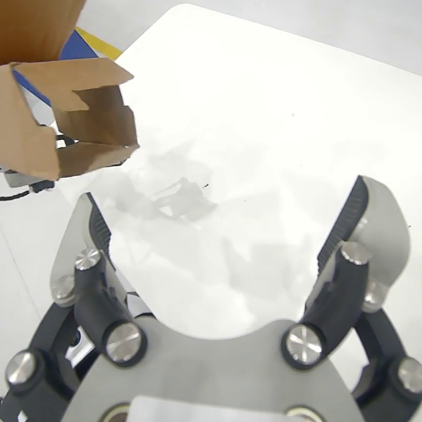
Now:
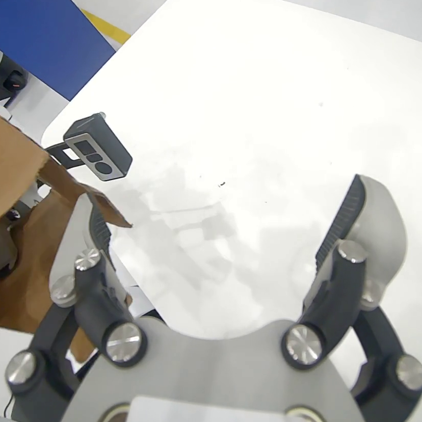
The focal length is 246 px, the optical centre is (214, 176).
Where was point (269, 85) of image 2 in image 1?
[249, 99]
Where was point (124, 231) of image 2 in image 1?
[113, 232]
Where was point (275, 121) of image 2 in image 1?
[254, 130]
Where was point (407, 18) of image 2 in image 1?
[380, 40]
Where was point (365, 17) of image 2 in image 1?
[341, 39]
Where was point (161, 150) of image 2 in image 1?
[150, 156]
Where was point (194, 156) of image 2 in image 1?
[181, 161]
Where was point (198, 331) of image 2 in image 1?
[183, 323]
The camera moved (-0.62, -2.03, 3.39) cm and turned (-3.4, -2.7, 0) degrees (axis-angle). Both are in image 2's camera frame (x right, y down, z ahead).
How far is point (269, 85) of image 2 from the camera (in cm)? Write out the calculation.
Same point in image 1: (249, 99)
Lens distortion: small
With the camera's turn undone = (249, 99) rotated by (3.4, 2.7, 0) degrees = (262, 82)
Disparity in x = 262 - 269 = -7 px, too small to triangulate
Estimated depth ~ 44.8 cm
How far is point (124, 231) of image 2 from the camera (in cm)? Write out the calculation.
Same point in image 1: (113, 232)
Lens distortion: small
With the camera's turn undone = (113, 232) rotated by (3.4, 2.7, 0) degrees = (127, 216)
Disparity in y = 216 - 231 = -15 px
Pixels from centre = 216 - 176 = 40 px
Depth = (focal length * move down - pixels from centre * move ahead) / disparity = (246 * (-2.03) - 40 * 3.39) / (-15) = (-499.38 - 135.6) / (-15) = -634.98 / (-15) = 42.3 cm
